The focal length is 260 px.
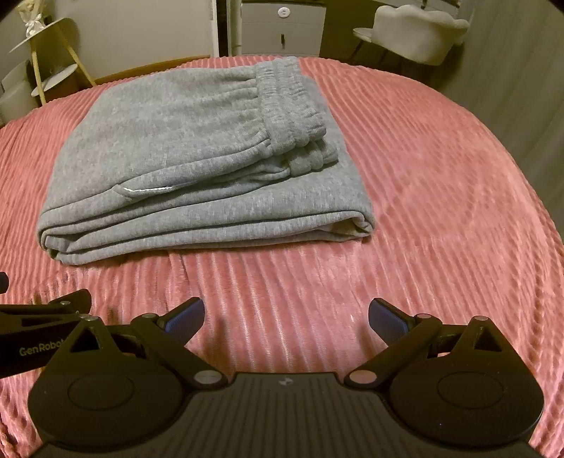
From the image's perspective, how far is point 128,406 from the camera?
4.1 cm

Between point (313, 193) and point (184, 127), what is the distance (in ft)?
0.452

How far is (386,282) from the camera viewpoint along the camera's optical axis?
0.697ft

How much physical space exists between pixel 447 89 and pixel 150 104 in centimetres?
153.4

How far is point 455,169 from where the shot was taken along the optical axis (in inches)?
11.80

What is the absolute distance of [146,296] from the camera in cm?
19.2

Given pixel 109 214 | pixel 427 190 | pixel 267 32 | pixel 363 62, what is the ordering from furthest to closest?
1. pixel 363 62
2. pixel 267 32
3. pixel 427 190
4. pixel 109 214

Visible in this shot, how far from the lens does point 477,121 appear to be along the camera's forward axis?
1.375 ft

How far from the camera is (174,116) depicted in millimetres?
229

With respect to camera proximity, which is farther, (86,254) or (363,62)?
(363,62)

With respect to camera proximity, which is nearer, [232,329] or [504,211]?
[232,329]

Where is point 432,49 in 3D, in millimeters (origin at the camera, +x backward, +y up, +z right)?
(-836, 868, 679)

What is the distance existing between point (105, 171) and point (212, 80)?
0.486 feet

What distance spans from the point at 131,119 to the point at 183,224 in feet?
0.450

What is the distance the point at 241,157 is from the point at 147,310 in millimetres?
145

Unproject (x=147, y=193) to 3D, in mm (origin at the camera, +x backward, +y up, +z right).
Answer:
(-185, 35, -108)

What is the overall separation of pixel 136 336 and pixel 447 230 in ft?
0.936

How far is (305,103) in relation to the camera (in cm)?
20.8

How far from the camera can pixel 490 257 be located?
0.232 meters

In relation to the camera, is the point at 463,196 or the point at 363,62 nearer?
the point at 463,196

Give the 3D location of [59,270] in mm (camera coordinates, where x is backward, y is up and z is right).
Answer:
(-190, -32, -226)

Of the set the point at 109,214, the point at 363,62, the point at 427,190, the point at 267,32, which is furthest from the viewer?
the point at 363,62

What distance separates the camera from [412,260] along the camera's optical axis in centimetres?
22.5
